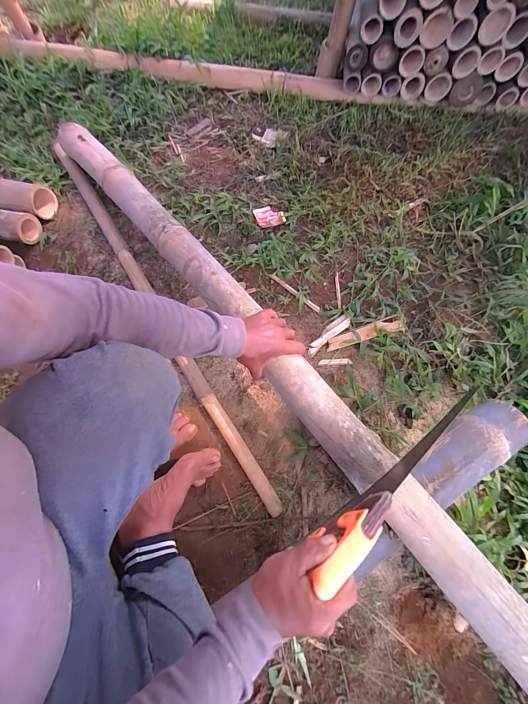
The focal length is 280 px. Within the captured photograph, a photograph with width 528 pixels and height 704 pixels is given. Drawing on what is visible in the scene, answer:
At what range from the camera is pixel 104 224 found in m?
0.816

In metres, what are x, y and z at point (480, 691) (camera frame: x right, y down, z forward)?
(0.391, 0.613, 0.506)

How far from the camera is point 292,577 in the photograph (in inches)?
11.80

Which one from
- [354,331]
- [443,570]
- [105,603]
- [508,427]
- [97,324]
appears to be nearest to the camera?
[97,324]

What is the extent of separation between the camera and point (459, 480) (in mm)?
487

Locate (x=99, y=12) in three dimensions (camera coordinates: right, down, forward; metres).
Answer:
(-0.681, -1.405, 1.162)

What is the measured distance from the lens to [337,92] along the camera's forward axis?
1.069m

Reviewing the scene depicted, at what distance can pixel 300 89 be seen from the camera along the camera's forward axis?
42.09 inches

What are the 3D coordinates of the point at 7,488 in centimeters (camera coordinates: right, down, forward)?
(-19.8, 10.5, 21.6)

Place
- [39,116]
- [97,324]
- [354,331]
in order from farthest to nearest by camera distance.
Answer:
[39,116]
[354,331]
[97,324]

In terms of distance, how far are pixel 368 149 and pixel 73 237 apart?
3.290ft

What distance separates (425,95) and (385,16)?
0.941ft

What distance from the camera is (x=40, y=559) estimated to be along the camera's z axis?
9.58 inches

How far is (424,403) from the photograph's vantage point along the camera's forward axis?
2.275ft

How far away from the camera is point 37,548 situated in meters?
0.241

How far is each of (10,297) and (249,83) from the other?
4.073 ft

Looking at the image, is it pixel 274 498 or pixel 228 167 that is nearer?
pixel 274 498

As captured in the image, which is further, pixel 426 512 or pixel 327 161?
pixel 327 161

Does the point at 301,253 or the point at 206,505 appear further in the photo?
the point at 301,253

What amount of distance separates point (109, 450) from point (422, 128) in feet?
4.645

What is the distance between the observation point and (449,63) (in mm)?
946

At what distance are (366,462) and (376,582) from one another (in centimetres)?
30.8

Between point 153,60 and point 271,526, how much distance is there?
5.058 feet
